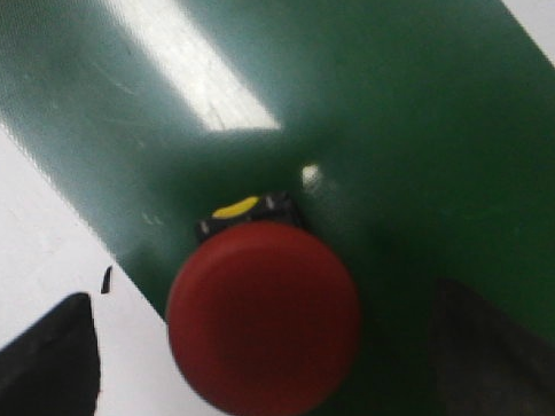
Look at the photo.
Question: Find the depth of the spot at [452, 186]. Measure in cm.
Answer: 18.3cm

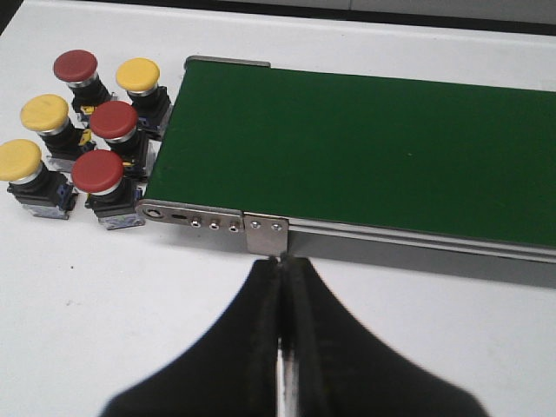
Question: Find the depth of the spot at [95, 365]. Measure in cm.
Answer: 32.3cm

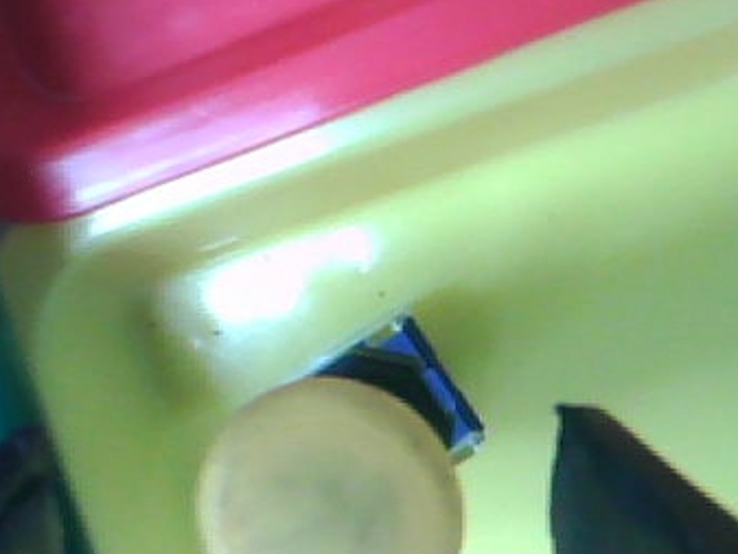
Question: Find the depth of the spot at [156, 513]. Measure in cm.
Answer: 22.3cm

